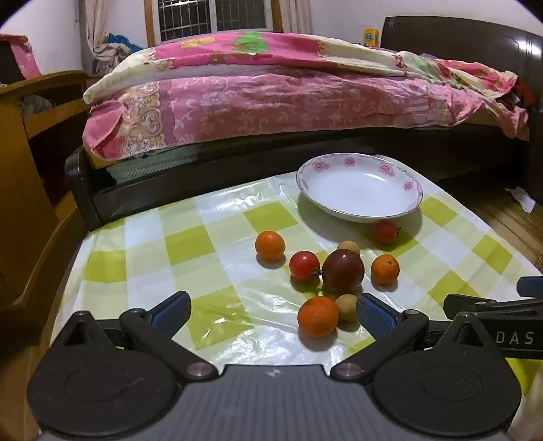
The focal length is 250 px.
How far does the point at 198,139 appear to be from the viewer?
0.347 meters

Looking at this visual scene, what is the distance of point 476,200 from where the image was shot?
31.96 inches

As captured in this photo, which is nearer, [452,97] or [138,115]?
[138,115]

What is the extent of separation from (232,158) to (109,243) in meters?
0.220

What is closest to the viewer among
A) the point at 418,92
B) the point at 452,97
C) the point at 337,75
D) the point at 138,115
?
the point at 138,115

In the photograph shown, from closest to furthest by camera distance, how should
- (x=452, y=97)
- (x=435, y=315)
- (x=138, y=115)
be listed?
(x=435, y=315) < (x=138, y=115) < (x=452, y=97)

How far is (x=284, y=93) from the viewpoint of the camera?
35.5 centimetres

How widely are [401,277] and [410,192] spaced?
0.150m

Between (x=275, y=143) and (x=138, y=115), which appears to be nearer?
(x=138, y=115)

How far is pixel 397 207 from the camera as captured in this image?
323mm

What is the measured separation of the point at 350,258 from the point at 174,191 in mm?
277

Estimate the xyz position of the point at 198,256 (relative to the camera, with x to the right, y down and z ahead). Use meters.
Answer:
(-0.086, 0.025, 0.282)

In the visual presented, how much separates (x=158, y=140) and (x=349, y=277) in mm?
316

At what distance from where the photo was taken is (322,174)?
38.6cm

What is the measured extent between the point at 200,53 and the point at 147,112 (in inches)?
6.90

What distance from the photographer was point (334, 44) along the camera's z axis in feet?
1.334

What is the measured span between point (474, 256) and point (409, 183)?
0.491 feet

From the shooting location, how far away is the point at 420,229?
0.297 metres

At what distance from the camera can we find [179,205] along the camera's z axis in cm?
35.2

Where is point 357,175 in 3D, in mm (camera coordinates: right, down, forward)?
(139, -97, 391)

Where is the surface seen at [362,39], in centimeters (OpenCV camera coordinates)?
(95.1, -207.7, 195.7)

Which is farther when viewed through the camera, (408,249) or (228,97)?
(228,97)

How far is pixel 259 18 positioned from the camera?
2199 millimetres
